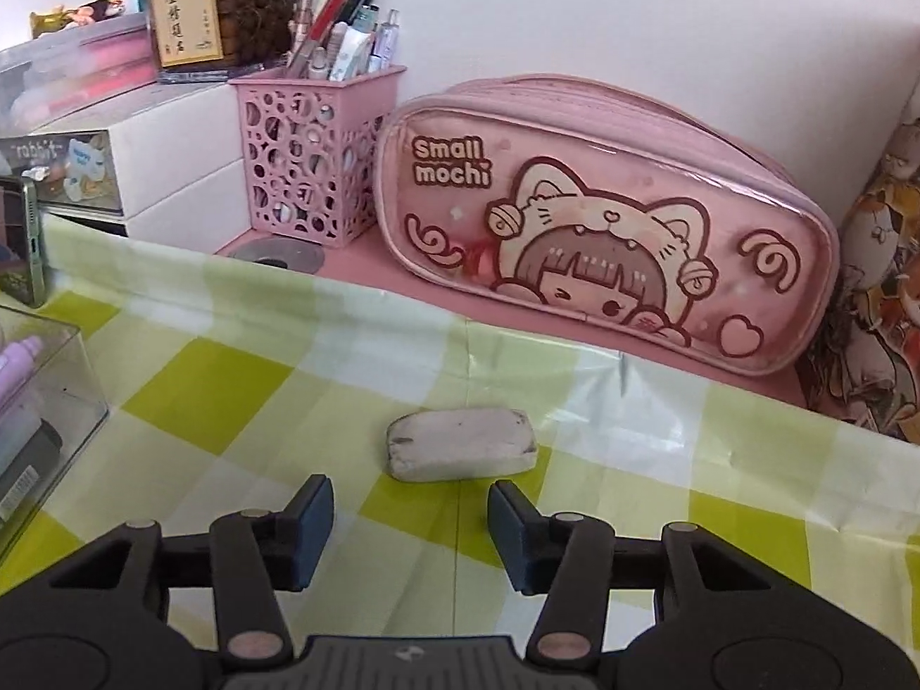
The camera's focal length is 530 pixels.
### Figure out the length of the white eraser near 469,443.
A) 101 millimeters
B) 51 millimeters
B) 51 millimeters

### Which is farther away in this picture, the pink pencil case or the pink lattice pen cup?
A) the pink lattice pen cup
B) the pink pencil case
A) the pink lattice pen cup

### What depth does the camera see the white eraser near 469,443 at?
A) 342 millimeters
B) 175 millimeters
B) 175 millimeters

